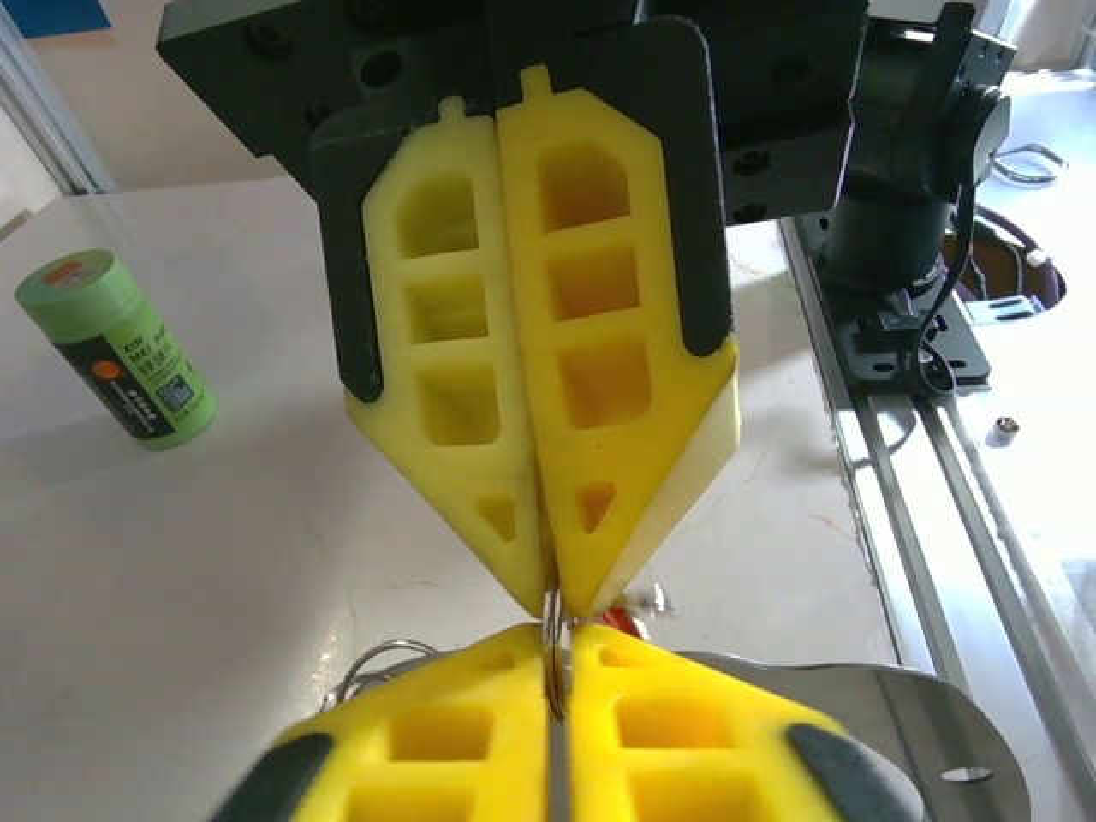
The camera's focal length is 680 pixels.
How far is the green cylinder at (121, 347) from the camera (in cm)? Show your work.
Actual size ≈ 4.9 cm
Endpoints: (84, 379), (159, 316)
Size in pixels = sqrt((159 - 84)^2 + (379 - 316)^2) = 98 px
Depth = focal length * actual size / size in pixels = 680 * 4.9 / 98 = 34.0 cm
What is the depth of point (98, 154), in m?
0.747
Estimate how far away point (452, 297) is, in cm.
8.6
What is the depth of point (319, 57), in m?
0.099
